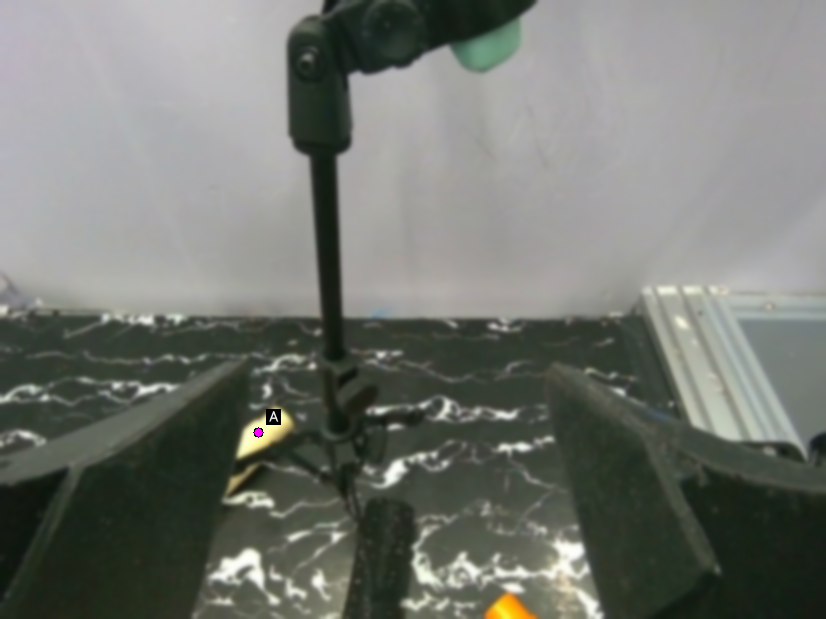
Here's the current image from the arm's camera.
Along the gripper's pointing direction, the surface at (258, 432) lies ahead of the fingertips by 11.8 centimetres.
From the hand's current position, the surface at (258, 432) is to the left.
